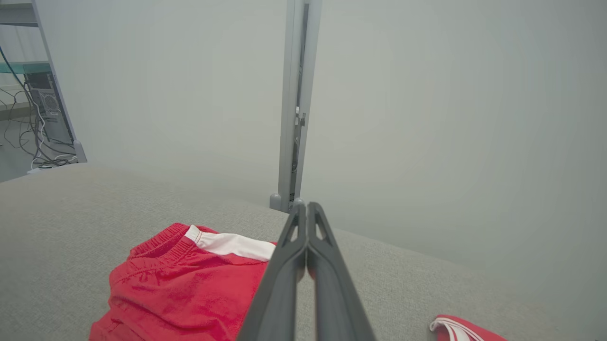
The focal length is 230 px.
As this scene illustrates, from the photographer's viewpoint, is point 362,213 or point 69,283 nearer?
point 69,283

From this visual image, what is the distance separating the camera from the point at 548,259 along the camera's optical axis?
539 millimetres

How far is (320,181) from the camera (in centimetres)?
68.5

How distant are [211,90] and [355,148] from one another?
445 millimetres

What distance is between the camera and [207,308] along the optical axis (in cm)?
21.9

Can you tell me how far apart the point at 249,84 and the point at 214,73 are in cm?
11.4

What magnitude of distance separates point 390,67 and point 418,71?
0.190 ft

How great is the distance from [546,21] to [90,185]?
0.90 m

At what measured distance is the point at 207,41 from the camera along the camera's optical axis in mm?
617

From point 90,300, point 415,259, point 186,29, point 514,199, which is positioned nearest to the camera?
point 90,300

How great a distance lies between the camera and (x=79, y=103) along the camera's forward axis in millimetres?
893

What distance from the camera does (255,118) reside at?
663 millimetres

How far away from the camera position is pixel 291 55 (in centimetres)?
56.5

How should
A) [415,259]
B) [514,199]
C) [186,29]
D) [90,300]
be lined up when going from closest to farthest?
[90,300] → [415,259] → [514,199] → [186,29]

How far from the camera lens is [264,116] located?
25.65 inches

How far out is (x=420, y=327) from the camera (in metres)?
0.26

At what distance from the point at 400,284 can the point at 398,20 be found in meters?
0.50

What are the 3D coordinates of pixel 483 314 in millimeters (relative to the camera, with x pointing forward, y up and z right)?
(287, -156, 228)

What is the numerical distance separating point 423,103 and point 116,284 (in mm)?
596

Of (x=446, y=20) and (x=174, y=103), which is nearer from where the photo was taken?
(x=446, y=20)

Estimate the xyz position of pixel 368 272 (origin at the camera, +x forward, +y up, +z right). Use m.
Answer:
(0.329, -0.115, 0.091)

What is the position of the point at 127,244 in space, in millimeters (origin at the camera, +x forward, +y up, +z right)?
(316, -74, -240)

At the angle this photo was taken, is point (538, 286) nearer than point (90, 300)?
No
